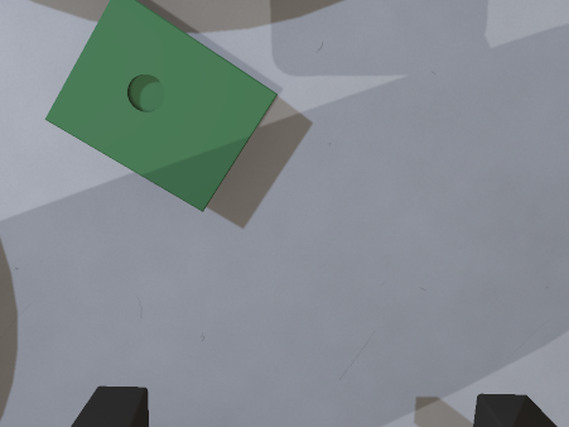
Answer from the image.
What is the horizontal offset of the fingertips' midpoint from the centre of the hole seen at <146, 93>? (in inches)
2.7
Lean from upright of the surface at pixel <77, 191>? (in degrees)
90
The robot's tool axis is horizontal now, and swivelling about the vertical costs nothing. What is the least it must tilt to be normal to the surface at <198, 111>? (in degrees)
90
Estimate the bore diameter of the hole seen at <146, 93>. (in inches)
0.5
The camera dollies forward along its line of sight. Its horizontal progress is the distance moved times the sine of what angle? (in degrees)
18
